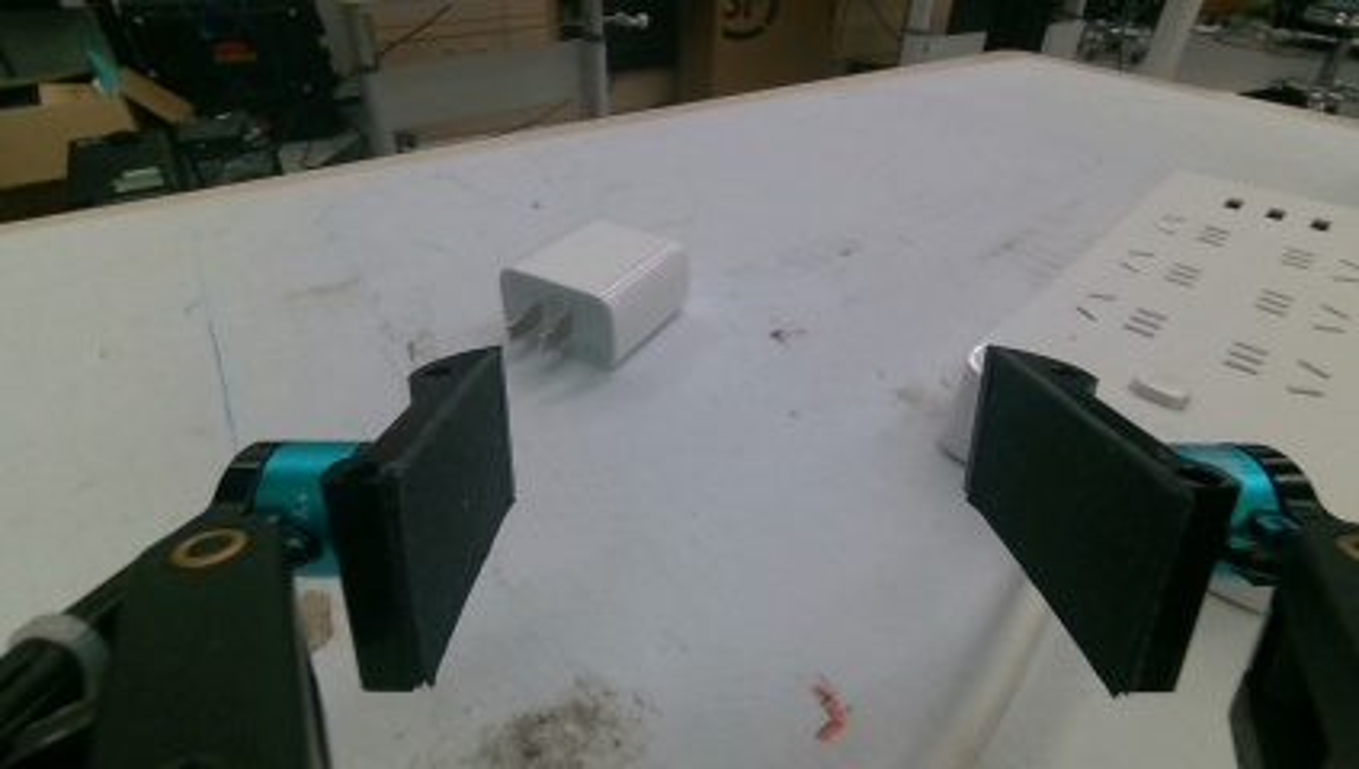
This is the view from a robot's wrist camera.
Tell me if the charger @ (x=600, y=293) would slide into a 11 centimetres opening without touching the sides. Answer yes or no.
yes

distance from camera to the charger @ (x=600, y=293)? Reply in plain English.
It's about 21.7 centimetres away.

